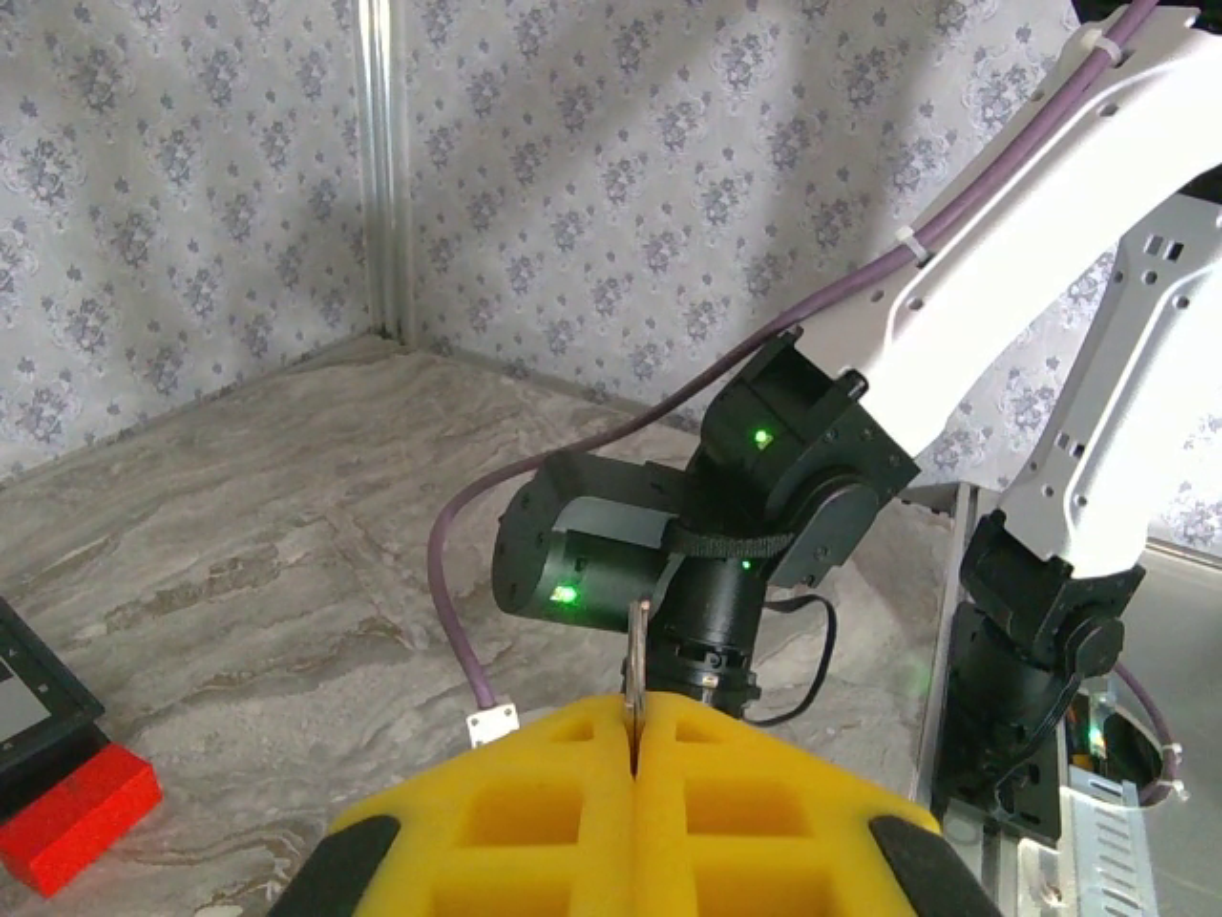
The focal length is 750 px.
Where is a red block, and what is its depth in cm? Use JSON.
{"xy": [65, 830], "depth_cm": 34.8}
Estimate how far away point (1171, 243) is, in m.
0.34
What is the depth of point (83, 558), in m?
0.54
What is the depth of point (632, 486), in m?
0.31
